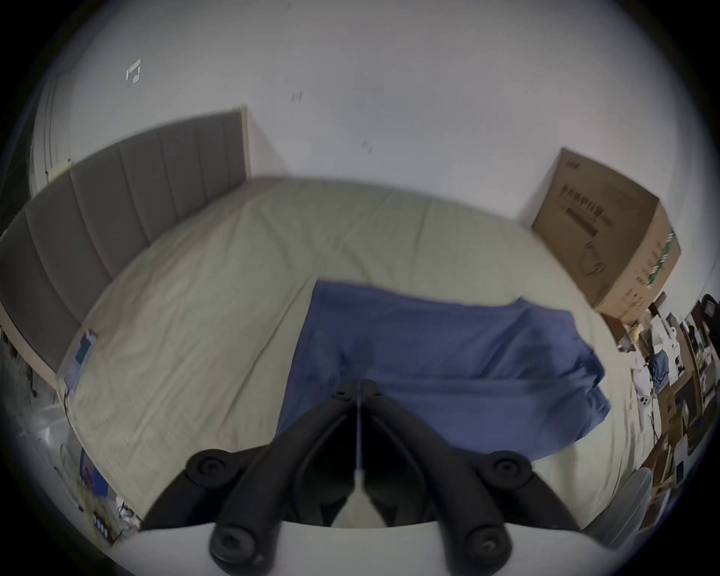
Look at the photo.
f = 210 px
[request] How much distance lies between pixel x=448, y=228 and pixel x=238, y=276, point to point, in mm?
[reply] Around 595 millimetres.
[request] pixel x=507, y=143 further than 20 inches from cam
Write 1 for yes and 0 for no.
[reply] 1
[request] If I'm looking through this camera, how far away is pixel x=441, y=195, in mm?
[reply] Close to 889 millimetres.
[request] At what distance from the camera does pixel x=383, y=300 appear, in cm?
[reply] 36.7 centimetres or so.
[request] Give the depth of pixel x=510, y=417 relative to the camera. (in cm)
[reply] That's 22.5 centimetres.
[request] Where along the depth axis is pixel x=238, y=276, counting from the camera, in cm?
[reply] It's roughly 37.1 centimetres from the lens.
